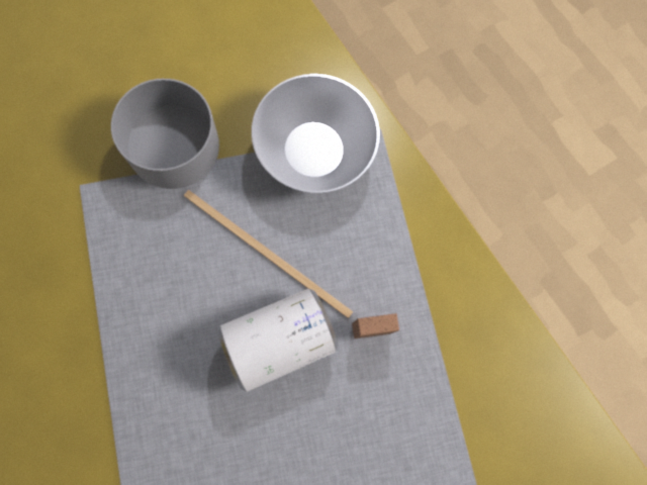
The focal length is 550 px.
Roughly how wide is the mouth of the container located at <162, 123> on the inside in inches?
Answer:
4.2
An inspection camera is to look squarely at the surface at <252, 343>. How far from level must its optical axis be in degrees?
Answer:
83
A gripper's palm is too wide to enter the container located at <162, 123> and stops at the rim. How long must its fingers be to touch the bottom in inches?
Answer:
2.3
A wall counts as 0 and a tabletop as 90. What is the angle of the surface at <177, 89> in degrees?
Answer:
0
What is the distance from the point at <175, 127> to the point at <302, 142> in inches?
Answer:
6.1
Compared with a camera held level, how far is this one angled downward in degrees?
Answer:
76
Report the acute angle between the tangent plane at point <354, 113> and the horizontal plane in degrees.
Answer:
54
